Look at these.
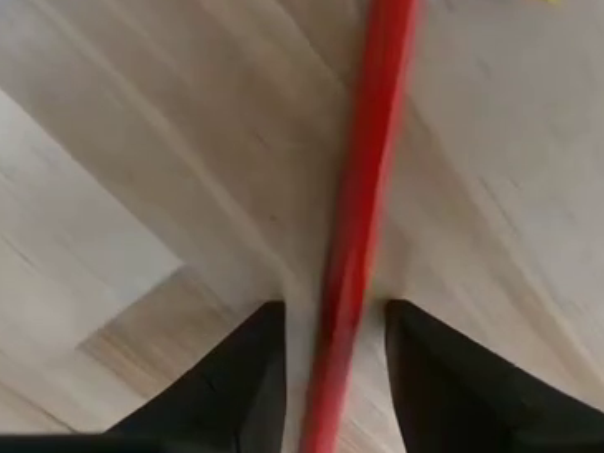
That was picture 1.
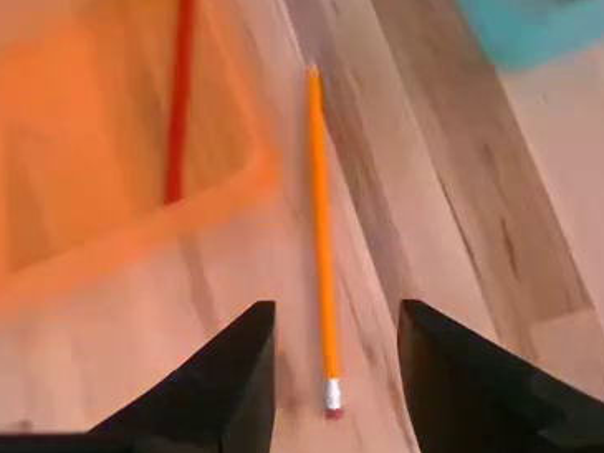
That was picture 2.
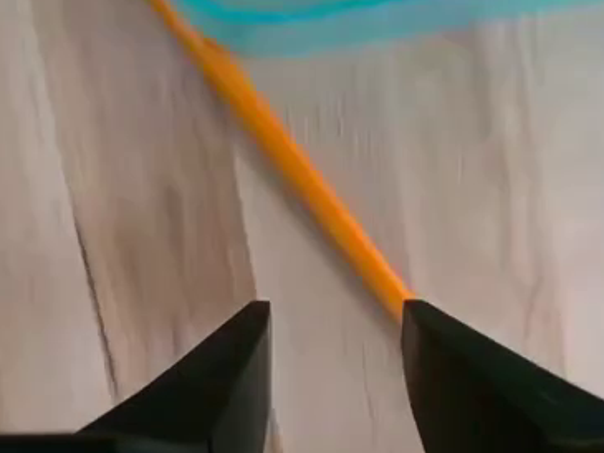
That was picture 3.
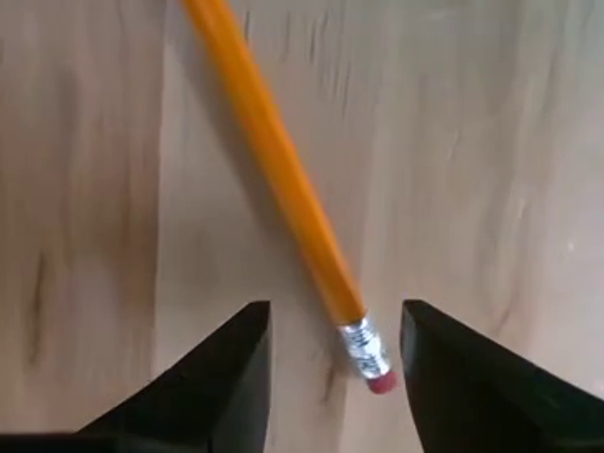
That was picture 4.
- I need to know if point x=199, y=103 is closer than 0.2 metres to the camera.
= Yes
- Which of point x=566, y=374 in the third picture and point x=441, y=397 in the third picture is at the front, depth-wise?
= point x=441, y=397 in the third picture
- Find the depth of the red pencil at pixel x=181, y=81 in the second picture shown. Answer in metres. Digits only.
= 0.314
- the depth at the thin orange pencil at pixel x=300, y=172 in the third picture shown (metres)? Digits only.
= 0.146
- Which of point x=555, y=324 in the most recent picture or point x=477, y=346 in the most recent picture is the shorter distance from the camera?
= point x=477, y=346 in the most recent picture
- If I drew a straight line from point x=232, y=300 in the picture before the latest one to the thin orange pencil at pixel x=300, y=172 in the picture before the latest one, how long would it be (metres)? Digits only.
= 0.041
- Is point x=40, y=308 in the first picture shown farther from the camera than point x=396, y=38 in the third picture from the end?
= No
